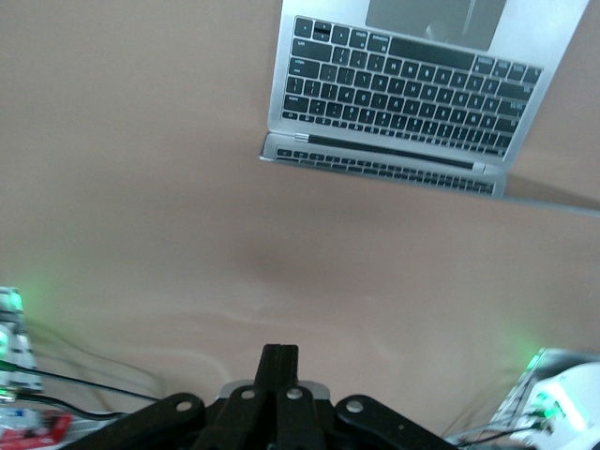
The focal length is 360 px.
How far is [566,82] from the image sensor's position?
40.4cm

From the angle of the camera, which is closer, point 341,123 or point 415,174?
point 341,123

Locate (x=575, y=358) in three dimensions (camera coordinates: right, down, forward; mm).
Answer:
(475, 226, 628)

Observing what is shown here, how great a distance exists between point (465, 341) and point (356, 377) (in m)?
0.190

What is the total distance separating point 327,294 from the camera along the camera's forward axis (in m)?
0.531

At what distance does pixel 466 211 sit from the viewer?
477mm

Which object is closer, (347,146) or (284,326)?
(347,146)

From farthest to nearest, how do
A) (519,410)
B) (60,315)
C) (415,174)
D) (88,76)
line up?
1. (519,410)
2. (60,315)
3. (415,174)
4. (88,76)

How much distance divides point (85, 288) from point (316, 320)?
0.333 metres

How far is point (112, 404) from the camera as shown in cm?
62.4

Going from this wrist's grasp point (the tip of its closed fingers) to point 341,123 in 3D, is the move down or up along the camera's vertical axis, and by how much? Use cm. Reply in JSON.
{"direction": "up", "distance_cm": 18.2}

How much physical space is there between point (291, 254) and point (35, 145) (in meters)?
0.328

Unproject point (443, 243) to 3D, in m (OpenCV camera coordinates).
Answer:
(0.194, 0.020, 0.500)

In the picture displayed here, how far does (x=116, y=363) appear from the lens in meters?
0.577

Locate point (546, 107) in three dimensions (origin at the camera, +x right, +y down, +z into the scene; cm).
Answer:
(28.1, -14.1, 41.7)

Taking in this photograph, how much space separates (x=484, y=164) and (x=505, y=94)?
82 mm

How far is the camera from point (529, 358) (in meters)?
0.622

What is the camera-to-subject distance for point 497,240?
0.502 metres

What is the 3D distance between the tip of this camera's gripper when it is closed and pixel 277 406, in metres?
0.054

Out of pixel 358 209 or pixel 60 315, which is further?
pixel 60 315

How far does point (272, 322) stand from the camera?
1.806 feet

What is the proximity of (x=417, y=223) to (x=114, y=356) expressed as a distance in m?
0.504

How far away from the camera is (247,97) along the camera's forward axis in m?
0.397

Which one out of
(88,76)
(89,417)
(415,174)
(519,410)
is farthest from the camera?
(519,410)

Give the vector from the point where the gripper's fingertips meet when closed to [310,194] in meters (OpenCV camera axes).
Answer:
(0.020, -0.105, 0.291)

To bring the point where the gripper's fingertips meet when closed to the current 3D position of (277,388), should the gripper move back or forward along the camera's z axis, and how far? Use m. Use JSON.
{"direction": "back", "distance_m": 0.039}

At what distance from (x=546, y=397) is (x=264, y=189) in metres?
0.609
